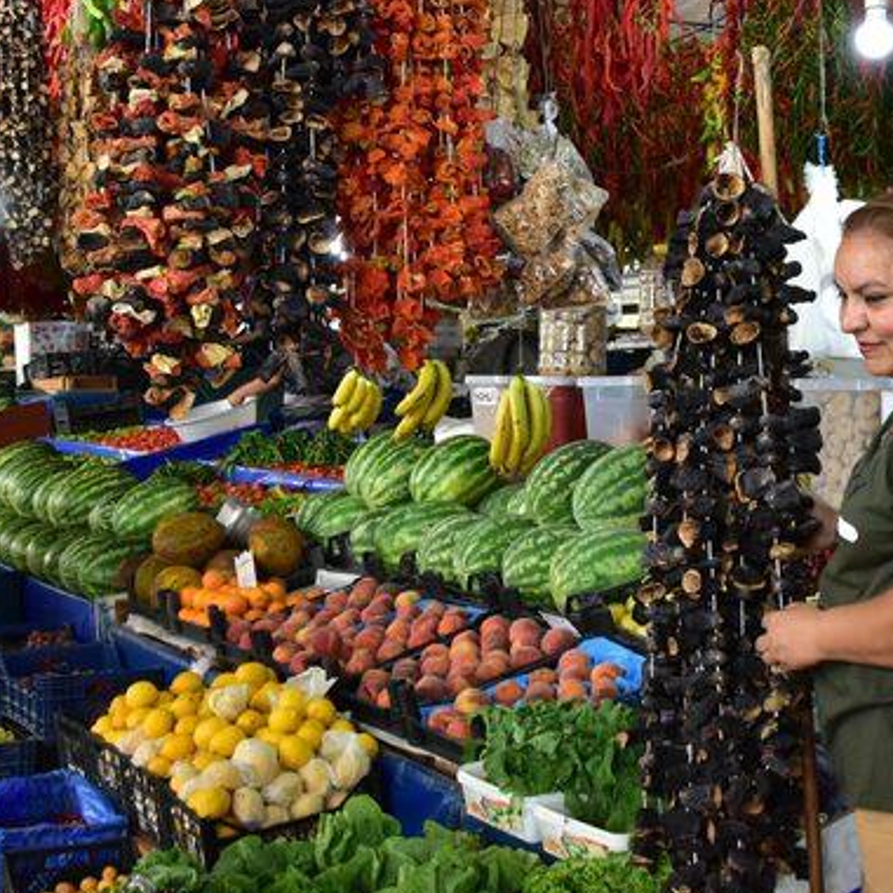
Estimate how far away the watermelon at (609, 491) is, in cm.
392.2
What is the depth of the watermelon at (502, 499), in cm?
442.6
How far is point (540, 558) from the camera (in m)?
3.87
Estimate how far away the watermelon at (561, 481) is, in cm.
417.6
